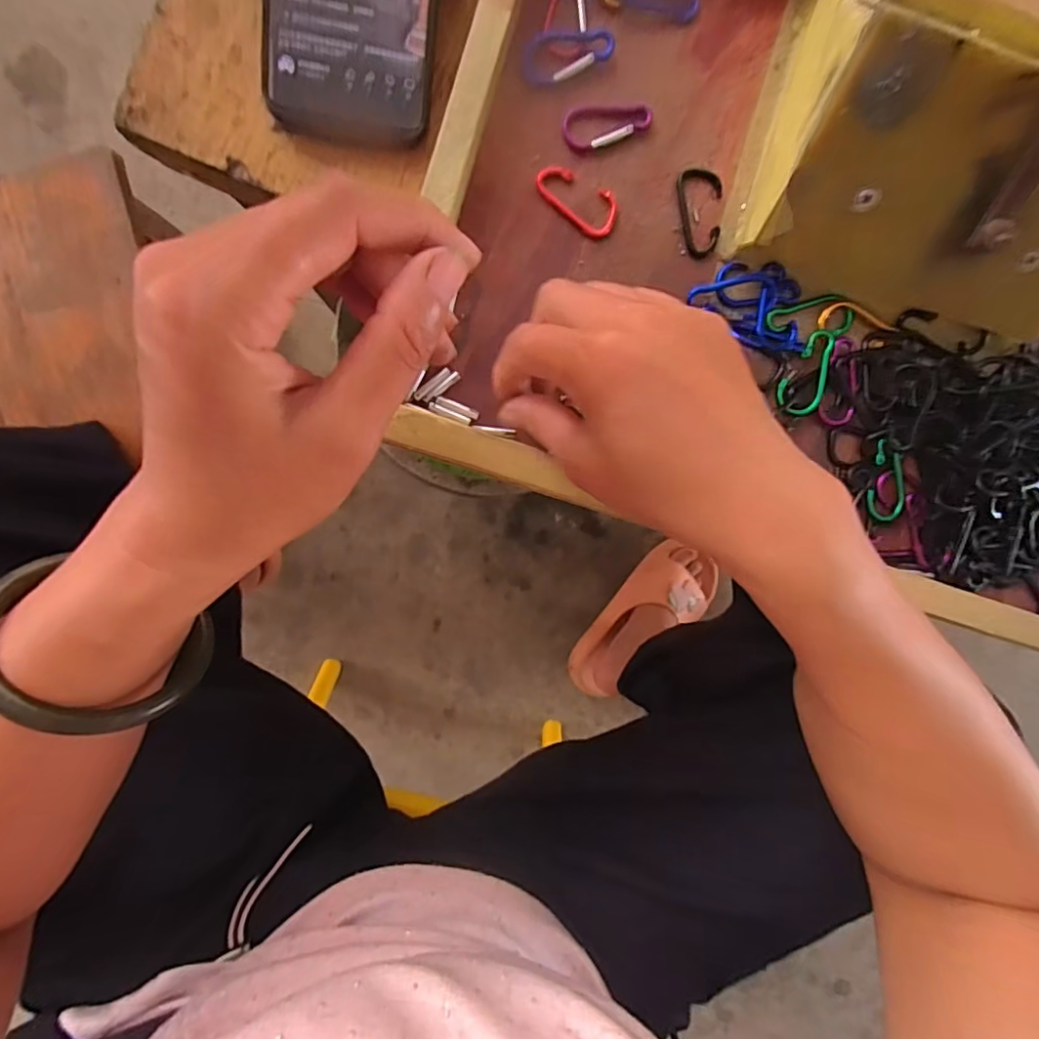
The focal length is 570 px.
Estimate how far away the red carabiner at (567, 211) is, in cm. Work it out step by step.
Endpoints: (534, 181), (616, 223)
Physical span ~ 4.6 cm
Apparent span = sqrt((616 - 534)**2 + (223 - 181)**2) = 92 px
Depth = focal length * physical span / apparent span = 570 * 4.6 / 92 = 28.5 cm
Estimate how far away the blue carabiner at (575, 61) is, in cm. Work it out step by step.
Endpoints: (523, 57), (611, 55)
Physical span ~ 4.3 cm
Apparent span = sqrt((611 - 523)**2 + (57 - 55)**2) = 88 px
Depth = focal length * physical span / apparent span = 570 * 4.3 / 88 = 27.9 cm
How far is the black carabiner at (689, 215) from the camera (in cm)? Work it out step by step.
Endpoints: (698, 167), (698, 261)
Physical span ~ 4.8 cm
Apparent span = 261 - 167 = 94 px
Depth = focal length * physical span / apparent span = 570 * 4.8 / 94 = 29.1 cm
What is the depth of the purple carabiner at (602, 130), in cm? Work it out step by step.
Endpoints: (562, 136), (653, 115)
Physical span ~ 4.6 cm
Apparent span = sqrt((653 - 562)**2 + (136 - 115)**2) = 93 px
Depth = focal length * physical span / apparent span = 570 * 4.6 / 93 = 28.2 cm
